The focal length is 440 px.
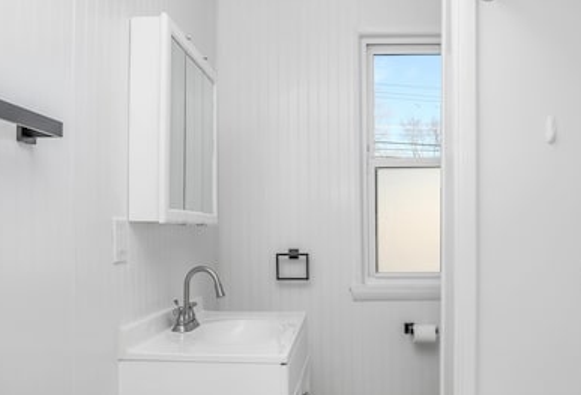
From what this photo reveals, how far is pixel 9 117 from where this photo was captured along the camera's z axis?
0.92m

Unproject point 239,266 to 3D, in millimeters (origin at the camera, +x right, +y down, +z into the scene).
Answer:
(-261, 379, 2442)

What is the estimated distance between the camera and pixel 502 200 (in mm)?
1079

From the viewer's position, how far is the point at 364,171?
2.41 metres

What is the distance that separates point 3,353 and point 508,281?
3.76 feet

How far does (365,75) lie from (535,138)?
1.50 m

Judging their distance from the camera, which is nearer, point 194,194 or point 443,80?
point 443,80

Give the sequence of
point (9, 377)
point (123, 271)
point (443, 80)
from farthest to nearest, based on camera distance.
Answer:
point (123, 271) → point (443, 80) → point (9, 377)

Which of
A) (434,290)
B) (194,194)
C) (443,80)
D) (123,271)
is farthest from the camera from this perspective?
(434,290)

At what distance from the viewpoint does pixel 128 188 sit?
4.84ft

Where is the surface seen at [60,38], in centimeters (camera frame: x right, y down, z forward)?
(-54, -38, 119)

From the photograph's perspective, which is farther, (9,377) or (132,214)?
(132,214)

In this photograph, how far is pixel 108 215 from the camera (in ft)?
4.53

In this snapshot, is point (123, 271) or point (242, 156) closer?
point (123, 271)

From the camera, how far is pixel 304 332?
5.94ft

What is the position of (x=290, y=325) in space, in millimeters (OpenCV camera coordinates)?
(8, 515, 1770)

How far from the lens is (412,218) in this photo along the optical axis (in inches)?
96.3

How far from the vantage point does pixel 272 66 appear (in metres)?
2.48

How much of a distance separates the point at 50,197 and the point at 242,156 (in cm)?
140

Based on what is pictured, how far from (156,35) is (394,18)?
1.43 meters

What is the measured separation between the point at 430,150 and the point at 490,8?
1380 mm

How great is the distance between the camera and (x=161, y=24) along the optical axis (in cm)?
150

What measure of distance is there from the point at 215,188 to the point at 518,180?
126cm
